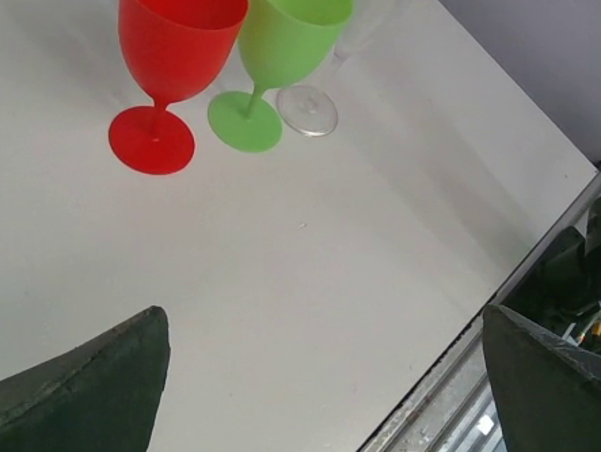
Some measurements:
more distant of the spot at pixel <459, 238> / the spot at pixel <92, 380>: the spot at pixel <459, 238>
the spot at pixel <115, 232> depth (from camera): 43.5 centimeters
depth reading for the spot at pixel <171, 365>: 39.9 centimeters
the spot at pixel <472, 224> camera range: 58.4 centimeters
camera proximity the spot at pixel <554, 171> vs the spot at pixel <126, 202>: the spot at pixel <126, 202>
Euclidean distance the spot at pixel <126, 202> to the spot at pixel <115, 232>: 3.0 centimeters
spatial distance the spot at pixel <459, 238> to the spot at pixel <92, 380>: 51.2 centimeters
